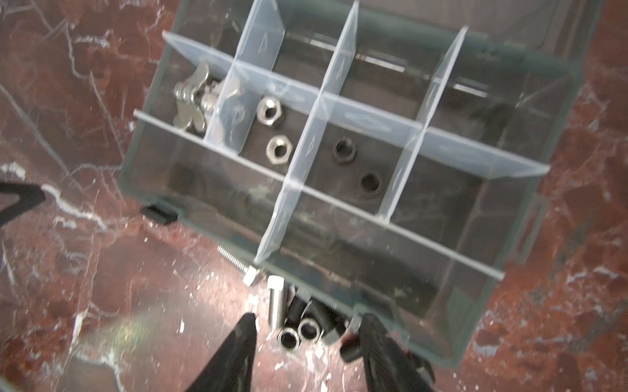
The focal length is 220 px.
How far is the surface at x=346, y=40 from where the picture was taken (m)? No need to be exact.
The depth is 0.16 metres.
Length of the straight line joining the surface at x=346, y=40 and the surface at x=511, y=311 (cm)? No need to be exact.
24 centimetres
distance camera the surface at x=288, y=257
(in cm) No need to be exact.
It's about 21 centimetres away.
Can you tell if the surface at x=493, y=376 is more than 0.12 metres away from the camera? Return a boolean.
true
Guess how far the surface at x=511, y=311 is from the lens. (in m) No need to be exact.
0.18 metres or so.
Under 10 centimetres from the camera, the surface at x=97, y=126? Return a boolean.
false
